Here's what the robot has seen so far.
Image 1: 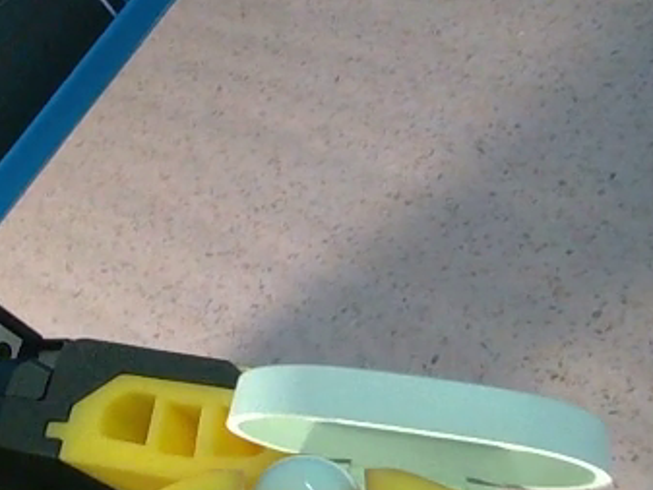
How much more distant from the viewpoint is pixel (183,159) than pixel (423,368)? 6.3 inches
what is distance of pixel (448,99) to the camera 19.7 inches
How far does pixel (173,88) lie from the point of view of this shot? 24.5 inches
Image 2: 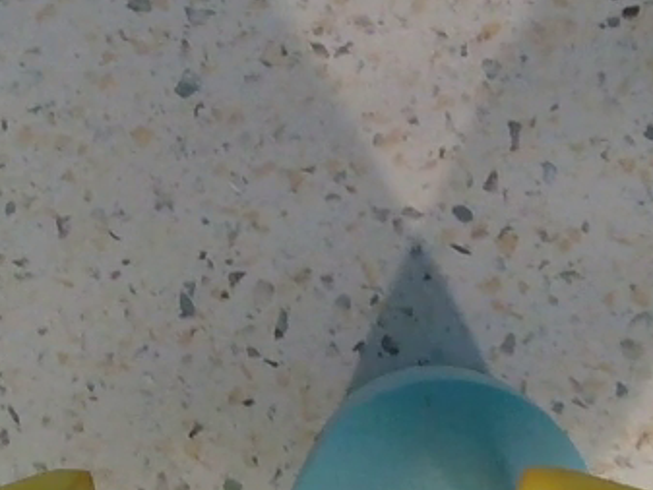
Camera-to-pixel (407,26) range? 5.0 inches
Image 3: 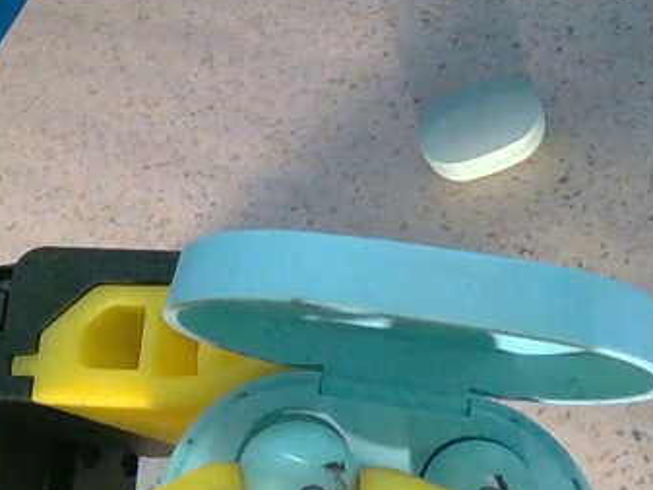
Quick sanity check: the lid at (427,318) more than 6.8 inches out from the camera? no
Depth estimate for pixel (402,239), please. 14.8 inches
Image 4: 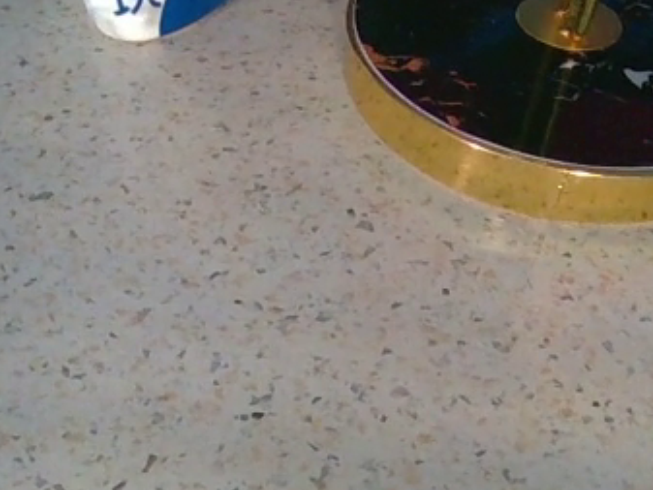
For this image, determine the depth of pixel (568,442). 7.3 inches
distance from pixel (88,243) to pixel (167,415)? 2.5 inches
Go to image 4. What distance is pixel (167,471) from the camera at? 7.0 inches
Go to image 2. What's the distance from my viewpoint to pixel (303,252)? 5.0 inches
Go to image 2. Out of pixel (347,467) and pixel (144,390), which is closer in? pixel (347,467)
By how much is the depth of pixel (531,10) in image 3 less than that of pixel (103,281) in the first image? 5.4 inches
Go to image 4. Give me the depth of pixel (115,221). 9.0 inches
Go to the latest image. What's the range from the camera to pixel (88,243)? 8.7 inches
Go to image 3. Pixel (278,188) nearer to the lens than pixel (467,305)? no
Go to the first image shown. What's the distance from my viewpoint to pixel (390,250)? 18.0 inches
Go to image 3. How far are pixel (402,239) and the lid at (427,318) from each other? 11.9 inches
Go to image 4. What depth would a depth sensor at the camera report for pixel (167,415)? 7.3 inches
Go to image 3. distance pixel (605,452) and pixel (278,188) 8.3 inches
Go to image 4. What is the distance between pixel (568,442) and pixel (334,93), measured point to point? 5.6 inches
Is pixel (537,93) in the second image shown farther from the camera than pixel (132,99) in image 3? no
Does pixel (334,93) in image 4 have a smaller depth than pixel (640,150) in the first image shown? yes
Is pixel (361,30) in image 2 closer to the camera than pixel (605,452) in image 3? yes
